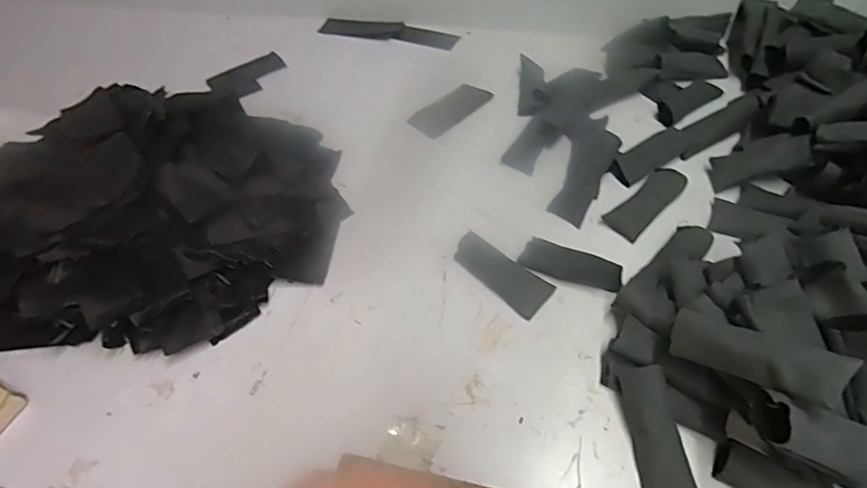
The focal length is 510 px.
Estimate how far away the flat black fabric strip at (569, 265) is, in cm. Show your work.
Edge pixels: (521, 253), (621, 284)
Actual span ≈ 10.6 cm
Span in the image = √((621 - 521)² + (284 - 253)²) = 105 px
Depth = focal length · actual span / span in the image = 510 · 10.6 / 105 = 51.5 cm
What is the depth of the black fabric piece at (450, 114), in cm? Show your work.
Edge pixels: (418, 131), (484, 89)
Actual span ≈ 10.7 cm
Span in the image = √((484 - 418)² + (131 - 89)²) = 78 px
Depth = focal length · actual span / span in the image = 510 · 10.7 / 78 = 70.0 cm
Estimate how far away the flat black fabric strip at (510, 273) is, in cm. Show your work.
Edge pixels: (457, 247), (543, 304)
Actual span ≈ 10.4 cm
Span in the image = √((543 - 457)² + (304 - 247)²) = 103 px
Depth = focal length · actual span / span in the image = 510 · 10.4 / 103 = 51.5 cm
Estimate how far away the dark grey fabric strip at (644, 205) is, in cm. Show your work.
Edge pixels: (675, 170), (616, 231)
Actual span ≈ 9.3 cm
Span in the image = √((675 - 616)² + (231 - 170)²) = 85 px
Depth = focal length · actual span / span in the image = 510 · 9.3 / 85 = 55.8 cm
